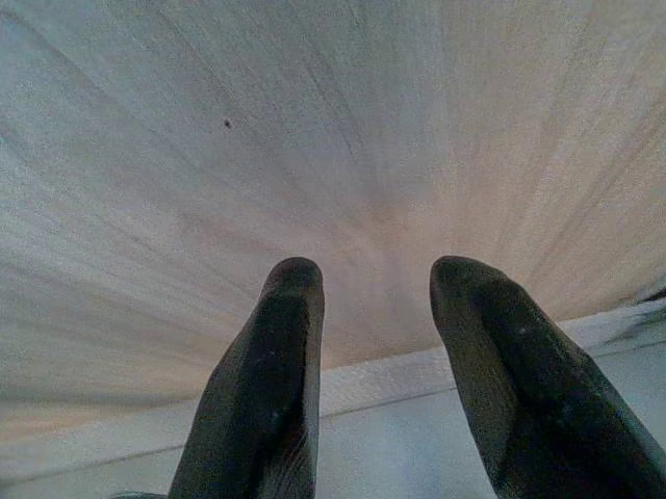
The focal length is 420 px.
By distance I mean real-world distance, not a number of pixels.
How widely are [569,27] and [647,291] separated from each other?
13.86 inches

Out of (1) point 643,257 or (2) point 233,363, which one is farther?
(1) point 643,257

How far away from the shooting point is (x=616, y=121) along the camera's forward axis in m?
0.116

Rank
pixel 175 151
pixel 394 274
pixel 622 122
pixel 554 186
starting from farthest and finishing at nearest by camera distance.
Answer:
pixel 394 274, pixel 554 186, pixel 622 122, pixel 175 151

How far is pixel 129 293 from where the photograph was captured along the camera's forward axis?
6.43 inches

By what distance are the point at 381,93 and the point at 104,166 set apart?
0.219 feet

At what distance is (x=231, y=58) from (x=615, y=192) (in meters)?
0.154

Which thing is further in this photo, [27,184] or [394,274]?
[394,274]

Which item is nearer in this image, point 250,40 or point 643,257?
point 250,40

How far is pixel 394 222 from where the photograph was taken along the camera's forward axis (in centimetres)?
14.6

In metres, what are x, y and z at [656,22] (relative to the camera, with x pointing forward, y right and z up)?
(0.087, 0.068, 0.046)

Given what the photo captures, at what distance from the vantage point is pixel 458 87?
9.3 cm

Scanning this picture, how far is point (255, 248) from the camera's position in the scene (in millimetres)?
145

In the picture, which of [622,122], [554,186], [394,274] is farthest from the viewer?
[394,274]

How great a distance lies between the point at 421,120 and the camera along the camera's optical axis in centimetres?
10.0

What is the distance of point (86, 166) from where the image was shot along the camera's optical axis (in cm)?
9.7

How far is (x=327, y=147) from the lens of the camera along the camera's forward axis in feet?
0.338

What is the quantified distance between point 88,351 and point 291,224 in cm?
16.9

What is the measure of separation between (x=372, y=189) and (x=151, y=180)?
0.061 meters

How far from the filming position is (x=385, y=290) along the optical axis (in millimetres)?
212

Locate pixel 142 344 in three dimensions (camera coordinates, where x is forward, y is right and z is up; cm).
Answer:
(23.0, -10.6, -5.8)

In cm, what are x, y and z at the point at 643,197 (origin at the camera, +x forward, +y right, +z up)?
(16.8, 12.8, 1.8)

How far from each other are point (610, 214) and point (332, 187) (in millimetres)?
134
